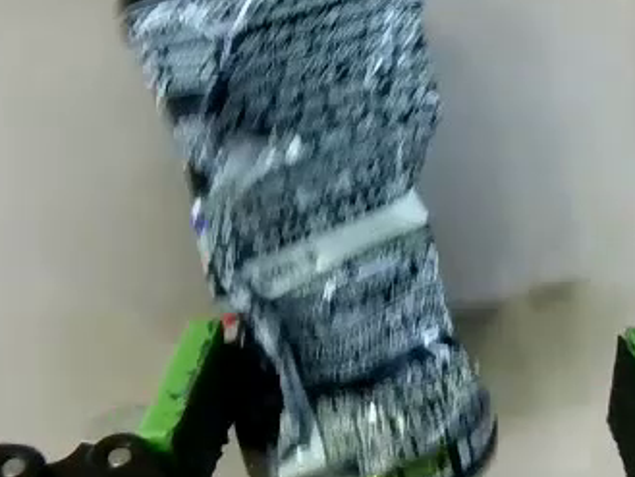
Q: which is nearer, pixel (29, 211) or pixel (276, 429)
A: Pixel (276, 429).
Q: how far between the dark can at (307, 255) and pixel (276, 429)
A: 3 cm.
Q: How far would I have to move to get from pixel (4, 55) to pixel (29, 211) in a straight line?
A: 4 cm.
